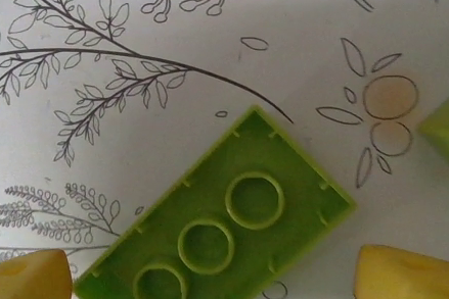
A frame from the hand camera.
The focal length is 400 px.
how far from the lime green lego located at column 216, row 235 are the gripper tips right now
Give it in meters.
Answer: 0.008 meters
